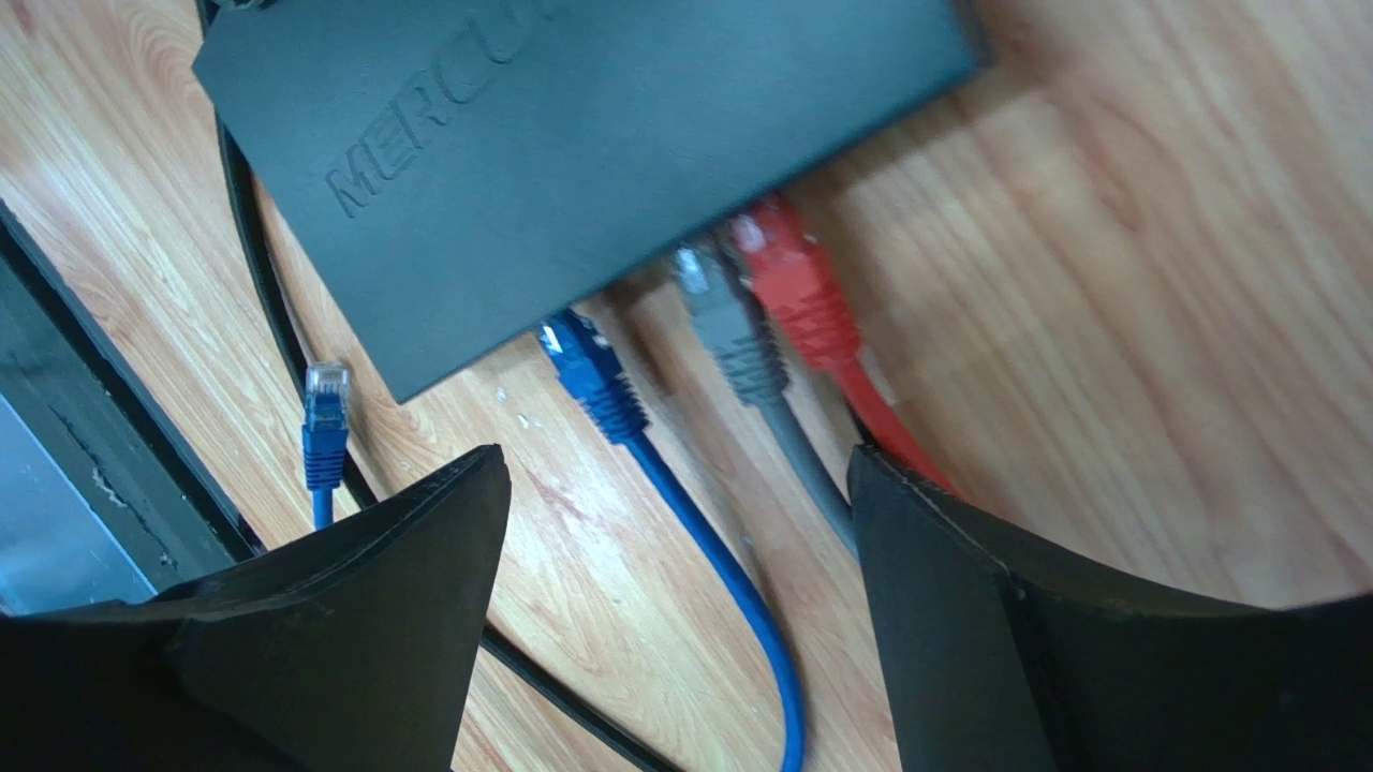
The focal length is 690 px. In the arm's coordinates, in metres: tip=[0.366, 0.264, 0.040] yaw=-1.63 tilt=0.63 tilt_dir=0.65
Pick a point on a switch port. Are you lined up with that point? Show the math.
Switch port: pixel (564, 311)
Spot straight below the gripper: (717, 419)
Error right in the picture ≈ -0.031 m
Error up in the picture ≈ 0.028 m
Picture right, in the arm's axes = (cos(yaw), sin(yaw)) = (cos(-1.63), sin(-1.63)) = (-0.059, -0.998)
Picture up, in the arm's axes = (-sin(yaw), cos(yaw)) = (0.998, -0.059)
Move = error right · picture right + error up · picture up = -0.031 · (-0.059, -0.998) + 0.028 · (0.998, -0.059) = (0.030, 0.029) m
Goal = tip + move = (0.366, 0.264) + (0.030, 0.029) = (0.396, 0.293) m
Length of the move = √(0.030² + 0.029²) = 0.042 m
Lined up (within 0.02 m)? 0.042 ≥ 0.02, so no
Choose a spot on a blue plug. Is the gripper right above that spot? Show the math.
Blue plug: pixel (591, 370)
Spot straight below the gripper: (717, 419)
Error right in the picture ≈ -0.024 m
Error up in the picture ≈ 0.015 m
Picture right, in the arm's axes = (cos(yaw), sin(yaw)) = (cos(-1.63), sin(-1.63)) = (-0.059, -0.998)
Picture up, in the arm's axes = (-sin(yaw), cos(yaw)) = (0.998, -0.059)
Move = error right · picture right + error up · picture up = -0.024 · (-0.059, -0.998) + 0.015 · (0.998, -0.059) = (0.016, 0.023) m
Goal = tip + move = (0.366, 0.264) + (0.016, 0.023) = (0.382, 0.287) m
Length of the move = √(0.016² + 0.023²) = 0.028 m
Lined up (within 0.02 m)? 0.028 ≥ 0.02, so no
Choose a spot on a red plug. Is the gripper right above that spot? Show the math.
Red plug: pixel (795, 290)
Spot straight below the gripper: (717, 419)
Error right in the picture ≈ 0.025 m
Error up in the picture ≈ 0.042 m
Picture right, in the arm's axes = (cos(yaw), sin(yaw)) = (cos(-1.63), sin(-1.63)) = (-0.059, -0.998)
Picture up, in the arm's axes = (-sin(yaw), cos(yaw)) = (0.998, -0.059)
Move = error right · picture right + error up · picture up = 0.025 · (-0.059, -0.998) + 0.042 · (0.998, -0.059) = (0.040, -0.027) m
Goal = tip + move = (0.366, 0.264) + (0.040, -0.027) = (0.406, 0.237) m
Length of the move = √(0.040² + (-0.027)²) = 0.048 m
Lined up (within 0.02 m)? 0.048 ≥ 0.02, so no
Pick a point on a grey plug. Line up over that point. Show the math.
Grey plug: pixel (723, 323)
Spot straight below the gripper: (717, 419)
Error right in the picture ≈ 0.008 m
Error up in the picture ≈ 0.032 m
Picture right, in the arm's axes = (cos(yaw), sin(yaw)) = (cos(-1.63), sin(-1.63)) = (-0.059, -0.998)
Picture up, in the arm's axes = (-sin(yaw), cos(yaw)) = (0.998, -0.059)
Move = error right · picture right + error up · picture up = 0.008 · (-0.059, -0.998) + 0.032 · (0.998, -0.059) = (0.031, -0.010) m
Goal = tip + move = (0.366, 0.264) + (0.031, -0.010) = (0.397, 0.254) m
Length of the move = √(0.031² + (-0.010)²) = 0.033 m
Already lined up (within 0.02 m)? 0.033 ≥ 0.02, so no
